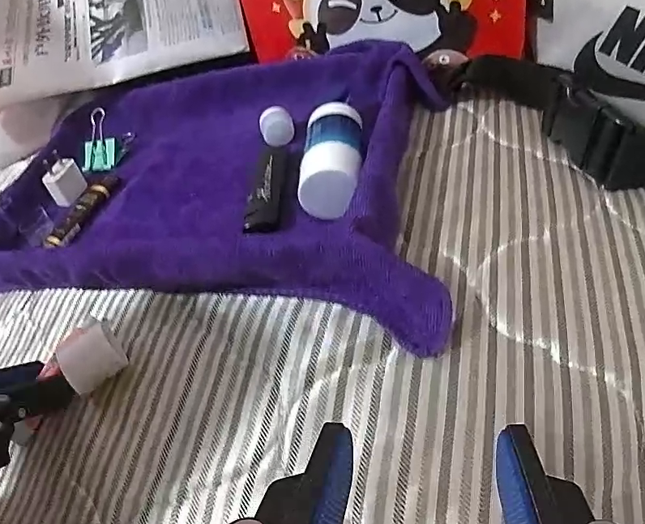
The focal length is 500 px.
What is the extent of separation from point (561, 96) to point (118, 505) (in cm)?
33.2

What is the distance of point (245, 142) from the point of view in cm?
36.8

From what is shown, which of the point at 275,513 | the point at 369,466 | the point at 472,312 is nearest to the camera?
the point at 275,513

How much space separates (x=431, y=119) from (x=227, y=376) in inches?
8.96

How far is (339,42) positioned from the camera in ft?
1.214

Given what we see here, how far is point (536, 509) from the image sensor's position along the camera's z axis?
7.6 cm

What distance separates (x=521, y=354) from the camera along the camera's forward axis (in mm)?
200

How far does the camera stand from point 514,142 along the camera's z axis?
306mm

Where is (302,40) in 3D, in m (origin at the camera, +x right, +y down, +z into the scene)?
(-0.023, -0.180, 0.380)

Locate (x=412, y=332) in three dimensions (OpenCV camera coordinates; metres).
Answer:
(0.038, 0.030, 0.209)

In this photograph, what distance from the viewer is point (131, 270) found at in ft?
0.867

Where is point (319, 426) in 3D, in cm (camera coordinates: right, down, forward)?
(-0.3, 6.9, 20.2)

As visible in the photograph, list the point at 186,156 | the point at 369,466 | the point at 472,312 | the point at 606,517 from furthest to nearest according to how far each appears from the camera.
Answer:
the point at 186,156
the point at 472,312
the point at 369,466
the point at 606,517

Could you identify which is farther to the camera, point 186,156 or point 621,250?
point 186,156

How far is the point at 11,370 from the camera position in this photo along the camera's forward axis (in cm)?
22.9

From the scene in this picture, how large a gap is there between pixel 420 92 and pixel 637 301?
215mm

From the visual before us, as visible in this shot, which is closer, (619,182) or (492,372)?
(492,372)

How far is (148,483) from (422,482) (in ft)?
0.406

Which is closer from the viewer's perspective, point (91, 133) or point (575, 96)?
point (575, 96)

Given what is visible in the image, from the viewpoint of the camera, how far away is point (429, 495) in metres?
0.170

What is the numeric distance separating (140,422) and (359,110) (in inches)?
9.96

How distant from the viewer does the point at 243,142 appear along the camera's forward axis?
0.368 metres

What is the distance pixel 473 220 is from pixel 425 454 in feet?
0.445
